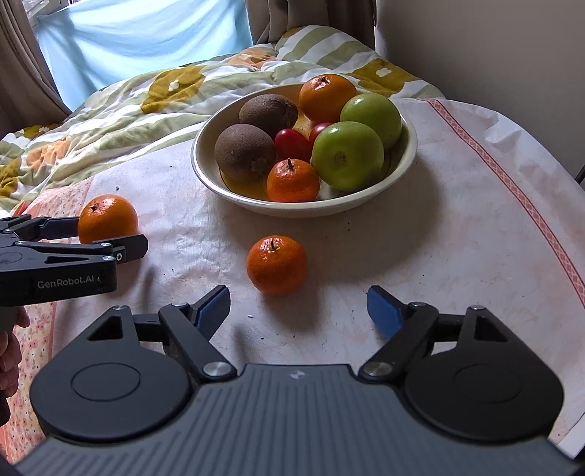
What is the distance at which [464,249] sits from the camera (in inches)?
6.78

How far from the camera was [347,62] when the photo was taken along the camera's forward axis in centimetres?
81.2

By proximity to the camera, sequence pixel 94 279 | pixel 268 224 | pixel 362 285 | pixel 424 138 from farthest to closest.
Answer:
pixel 424 138
pixel 268 224
pixel 362 285
pixel 94 279

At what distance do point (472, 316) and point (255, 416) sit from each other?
75mm

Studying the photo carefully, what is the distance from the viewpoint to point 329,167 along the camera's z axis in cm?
18.4

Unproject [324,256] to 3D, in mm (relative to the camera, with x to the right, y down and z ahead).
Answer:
(19, 21, 181)

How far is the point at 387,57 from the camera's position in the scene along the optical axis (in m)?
1.072

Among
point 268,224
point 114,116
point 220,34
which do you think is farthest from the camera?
point 220,34

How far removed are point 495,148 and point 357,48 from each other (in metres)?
0.785

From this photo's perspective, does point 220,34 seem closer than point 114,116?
No

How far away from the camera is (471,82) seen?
0.666m

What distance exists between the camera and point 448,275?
0.162m

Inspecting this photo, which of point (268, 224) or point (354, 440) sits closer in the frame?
point (354, 440)

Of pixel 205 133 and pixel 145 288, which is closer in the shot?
pixel 145 288

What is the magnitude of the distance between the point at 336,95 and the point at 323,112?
21mm

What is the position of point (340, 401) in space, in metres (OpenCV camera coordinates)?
(0.009, 0.034, 0.044)

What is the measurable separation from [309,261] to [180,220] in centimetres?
11.3

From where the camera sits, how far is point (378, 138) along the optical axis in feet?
0.589

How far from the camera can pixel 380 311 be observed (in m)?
0.117

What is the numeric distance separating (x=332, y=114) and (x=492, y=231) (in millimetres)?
176

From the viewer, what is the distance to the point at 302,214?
0.176m

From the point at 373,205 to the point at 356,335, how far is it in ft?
0.334

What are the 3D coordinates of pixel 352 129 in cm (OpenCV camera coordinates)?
(3.9, -6.6, 17.8)
